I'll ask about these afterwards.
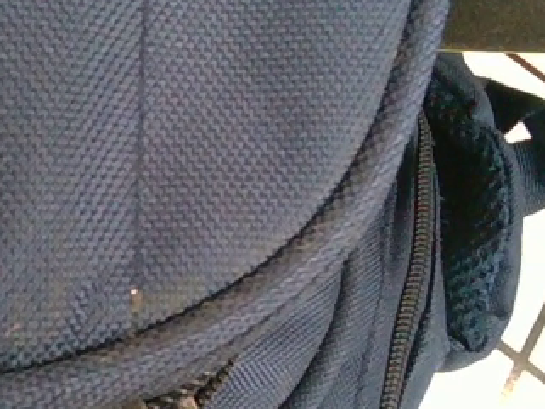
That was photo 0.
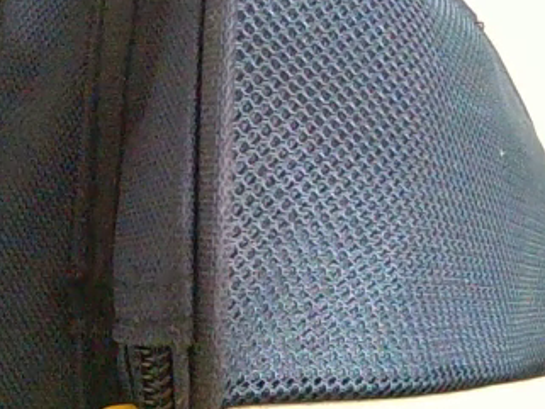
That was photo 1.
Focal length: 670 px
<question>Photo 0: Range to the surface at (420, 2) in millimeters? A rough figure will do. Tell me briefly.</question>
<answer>The surface at (420, 2) sits 89 millimeters from the camera.</answer>
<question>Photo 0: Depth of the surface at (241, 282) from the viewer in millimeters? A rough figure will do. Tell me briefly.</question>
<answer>In camera coordinates, the surface at (241, 282) has a depth of 81 millimeters.</answer>
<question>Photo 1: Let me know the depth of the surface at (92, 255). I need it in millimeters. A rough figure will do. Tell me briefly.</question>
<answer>From where the picture was taken, the surface at (92, 255) is about 110 millimeters away.</answer>
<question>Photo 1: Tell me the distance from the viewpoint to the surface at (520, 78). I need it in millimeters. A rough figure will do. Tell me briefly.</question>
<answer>The surface at (520, 78) sits 635 millimeters from the camera.</answer>
